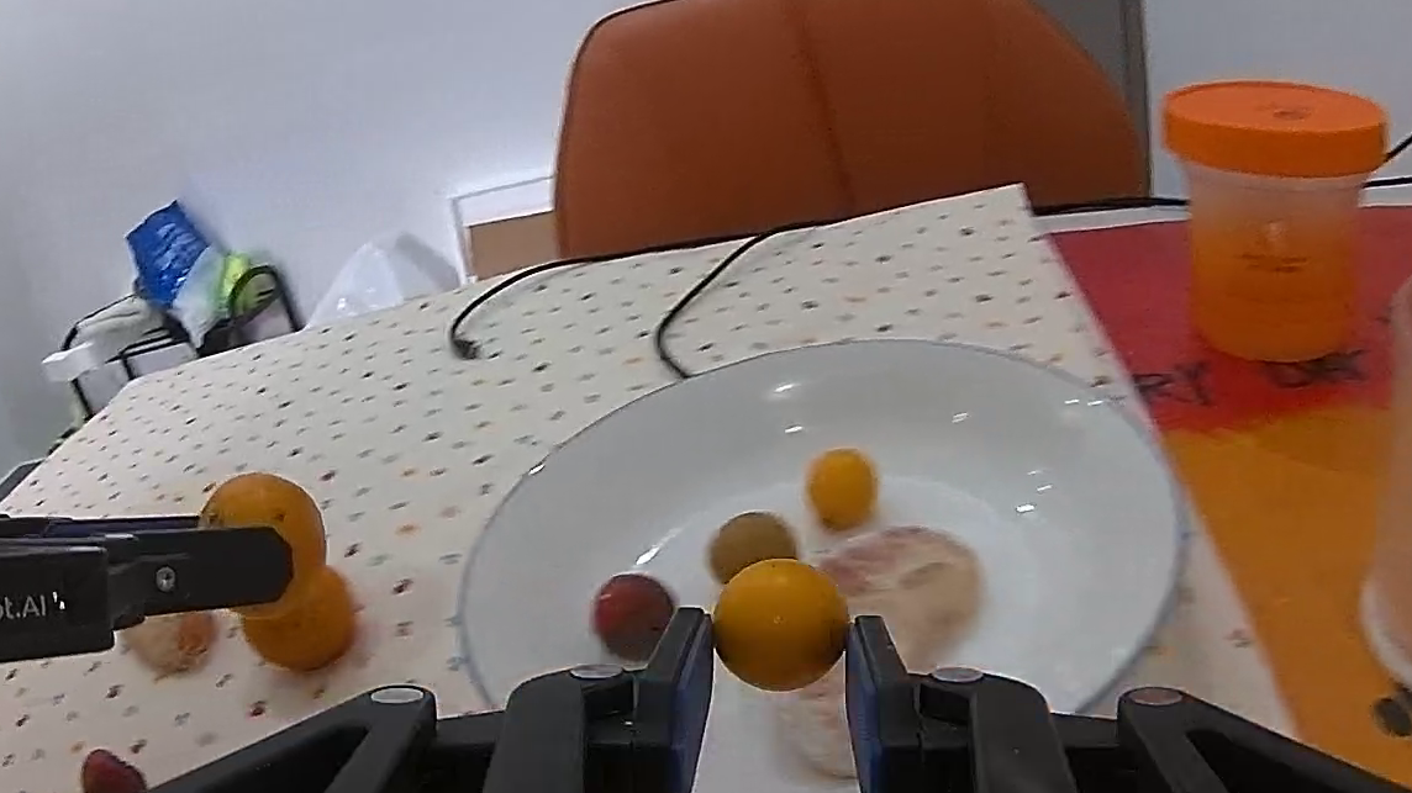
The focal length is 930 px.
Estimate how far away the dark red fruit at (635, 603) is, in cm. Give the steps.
True size ≈ 2.4 cm
Opposite edges: (610, 649), (651, 577)
Size in the image = √((651 − 610)² + (649 − 577)²) = 83 px
Depth = focal length × true size / size in the image = 930 × 2.4 / 83 = 26.9 cm
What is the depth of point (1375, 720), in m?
0.201
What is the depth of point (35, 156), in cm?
170.3
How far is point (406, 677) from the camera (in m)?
0.282
